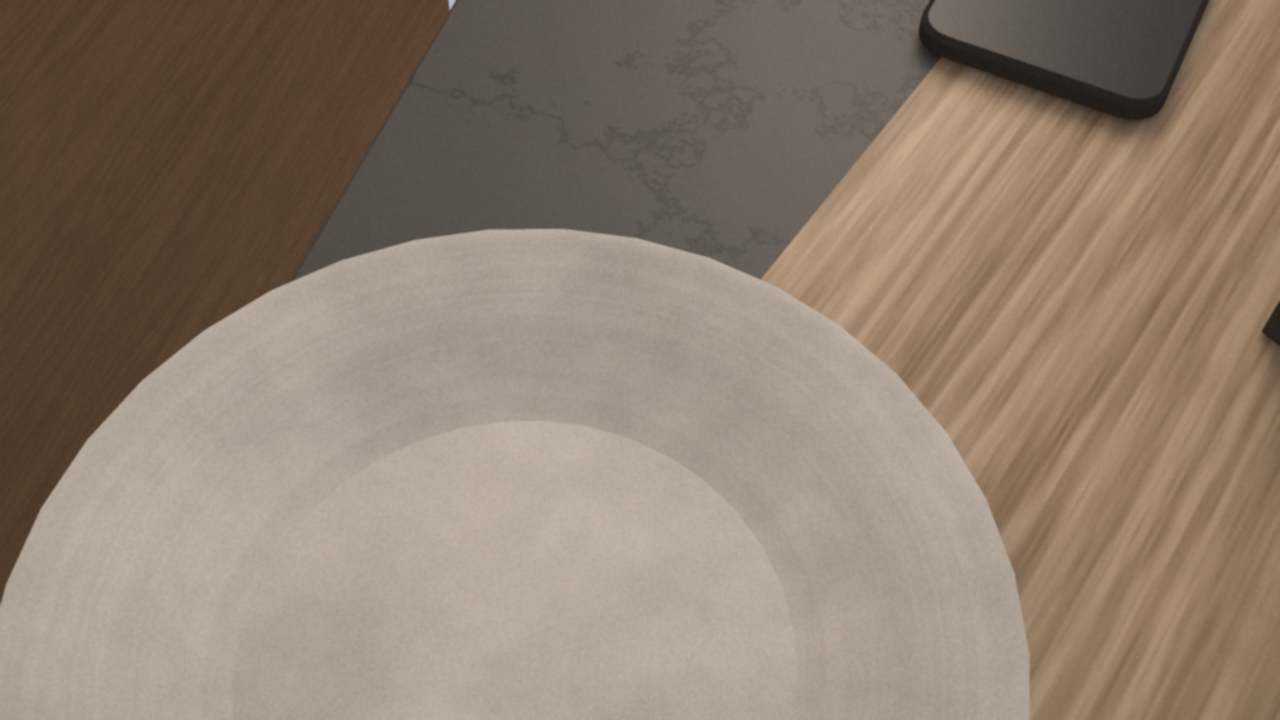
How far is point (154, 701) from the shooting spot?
31.4 cm

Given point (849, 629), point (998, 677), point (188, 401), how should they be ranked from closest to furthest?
point (998, 677)
point (849, 629)
point (188, 401)

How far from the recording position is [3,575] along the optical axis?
67.8 centimetres

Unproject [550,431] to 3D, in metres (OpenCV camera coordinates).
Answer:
(-0.022, 0.018, 0.362)

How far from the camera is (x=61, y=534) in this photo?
1.064ft

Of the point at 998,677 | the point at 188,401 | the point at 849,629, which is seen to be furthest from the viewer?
the point at 188,401

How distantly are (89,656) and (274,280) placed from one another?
586mm

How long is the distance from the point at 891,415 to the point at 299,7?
578 millimetres

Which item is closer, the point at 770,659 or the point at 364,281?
the point at 770,659

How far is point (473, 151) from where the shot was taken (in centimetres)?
42.4

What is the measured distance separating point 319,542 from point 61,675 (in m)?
0.063

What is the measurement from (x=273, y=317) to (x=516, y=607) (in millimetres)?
96

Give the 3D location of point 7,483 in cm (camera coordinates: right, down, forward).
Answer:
(-28.9, 5.6, 66.2)

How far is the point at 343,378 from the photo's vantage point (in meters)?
0.361

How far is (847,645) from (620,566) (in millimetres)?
56

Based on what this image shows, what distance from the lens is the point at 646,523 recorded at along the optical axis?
34.7 centimetres

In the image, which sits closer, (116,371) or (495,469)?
(495,469)

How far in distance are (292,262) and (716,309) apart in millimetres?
584

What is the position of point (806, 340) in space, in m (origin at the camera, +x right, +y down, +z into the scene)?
(0.041, -0.005, 0.358)

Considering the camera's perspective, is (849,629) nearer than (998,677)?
No

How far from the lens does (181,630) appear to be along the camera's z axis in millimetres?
325

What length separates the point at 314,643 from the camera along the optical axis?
328 mm

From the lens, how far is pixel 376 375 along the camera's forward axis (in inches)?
14.29
